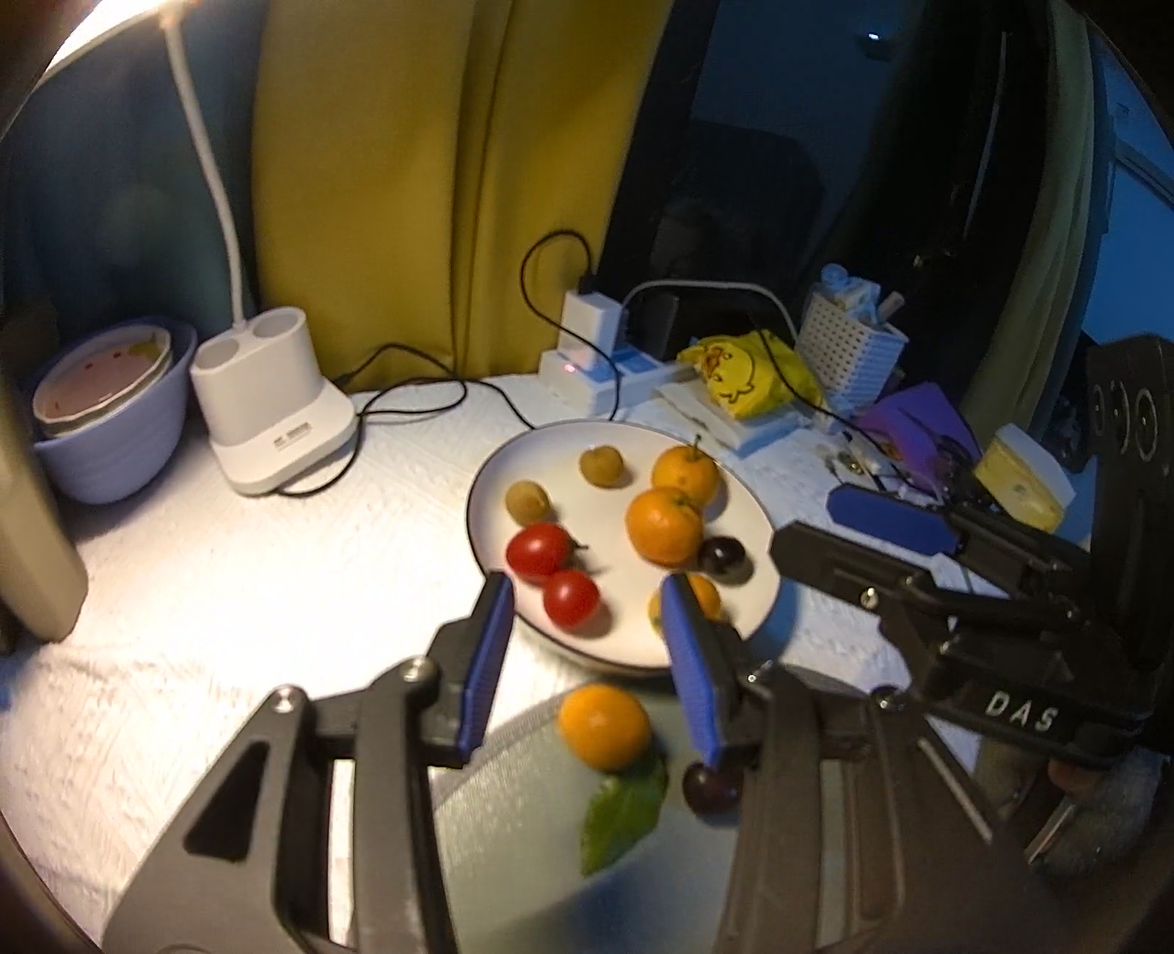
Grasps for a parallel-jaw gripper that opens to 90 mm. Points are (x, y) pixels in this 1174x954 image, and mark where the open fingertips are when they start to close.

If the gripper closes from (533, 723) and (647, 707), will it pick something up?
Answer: Yes

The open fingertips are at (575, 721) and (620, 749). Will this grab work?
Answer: No

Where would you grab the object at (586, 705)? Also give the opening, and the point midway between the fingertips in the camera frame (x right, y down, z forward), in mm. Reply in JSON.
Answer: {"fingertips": [[541, 693], [655, 774]], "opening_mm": 60, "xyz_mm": [6, 108, 164]}

